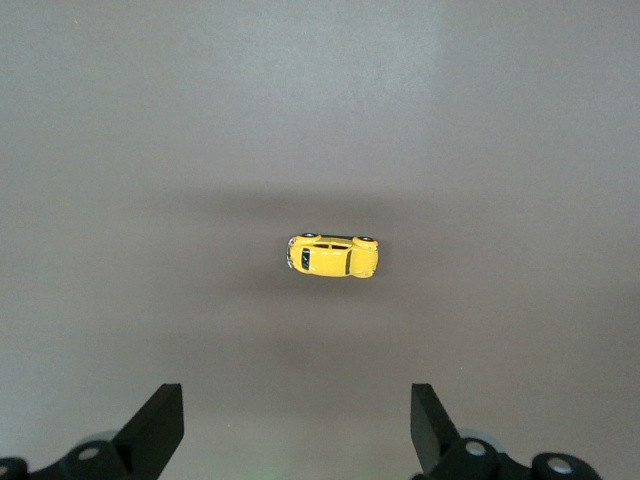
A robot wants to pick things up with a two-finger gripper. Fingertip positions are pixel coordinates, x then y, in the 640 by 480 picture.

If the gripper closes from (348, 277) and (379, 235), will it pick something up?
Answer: Yes

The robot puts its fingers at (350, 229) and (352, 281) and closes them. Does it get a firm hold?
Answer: Yes

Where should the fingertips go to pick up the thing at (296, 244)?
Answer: [[333, 280], [340, 225]]

